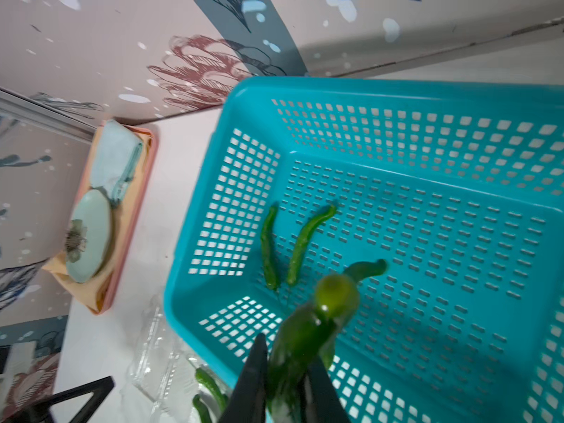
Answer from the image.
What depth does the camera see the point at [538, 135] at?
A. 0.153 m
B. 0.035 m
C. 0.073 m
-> A.
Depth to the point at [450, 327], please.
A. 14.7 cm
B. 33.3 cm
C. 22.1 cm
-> C.
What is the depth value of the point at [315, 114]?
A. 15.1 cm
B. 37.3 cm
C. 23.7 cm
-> C.
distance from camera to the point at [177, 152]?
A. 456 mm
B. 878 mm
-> A.
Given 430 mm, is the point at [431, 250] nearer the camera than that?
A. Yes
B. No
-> A.
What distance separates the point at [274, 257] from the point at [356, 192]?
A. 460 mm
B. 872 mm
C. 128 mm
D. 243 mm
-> C.
